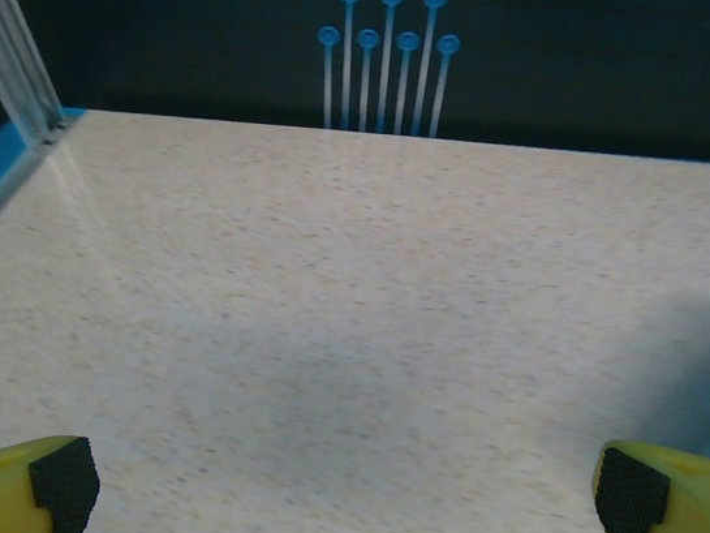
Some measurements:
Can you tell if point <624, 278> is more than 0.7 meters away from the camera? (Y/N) N.
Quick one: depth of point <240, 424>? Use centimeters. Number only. 30.2
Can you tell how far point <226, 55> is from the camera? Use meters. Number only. 0.498
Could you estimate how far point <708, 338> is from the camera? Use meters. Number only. 0.364
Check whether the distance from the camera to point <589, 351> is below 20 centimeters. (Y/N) N.
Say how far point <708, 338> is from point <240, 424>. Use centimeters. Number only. 32.8
